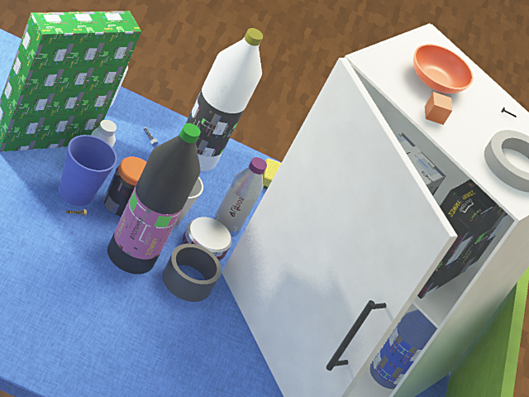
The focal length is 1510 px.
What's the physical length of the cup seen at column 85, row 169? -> 12 cm.
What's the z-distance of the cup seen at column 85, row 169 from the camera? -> 259 cm.
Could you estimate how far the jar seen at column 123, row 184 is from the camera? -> 264 cm.
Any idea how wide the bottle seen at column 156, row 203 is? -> 9 cm.
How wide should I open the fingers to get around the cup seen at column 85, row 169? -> 8 cm.
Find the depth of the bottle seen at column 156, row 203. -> 249 cm.
